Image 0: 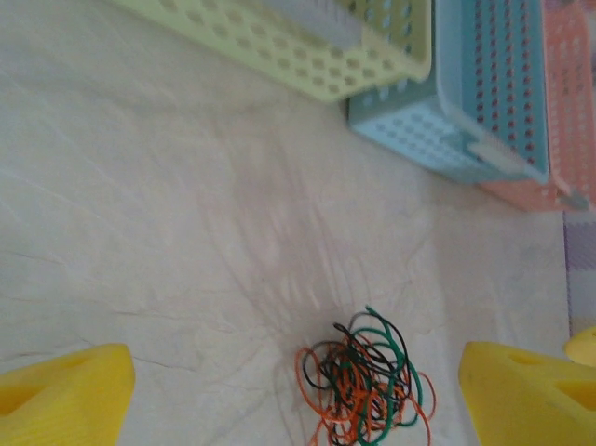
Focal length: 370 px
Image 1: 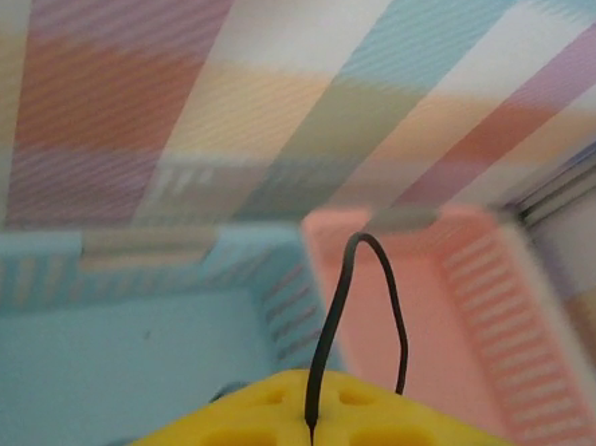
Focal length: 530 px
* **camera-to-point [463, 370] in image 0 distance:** 3.7 in.
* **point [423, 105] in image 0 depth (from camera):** 9.3 in.
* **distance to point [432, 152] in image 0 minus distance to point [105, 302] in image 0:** 5.7 in.
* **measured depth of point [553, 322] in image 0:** 22.6 in.
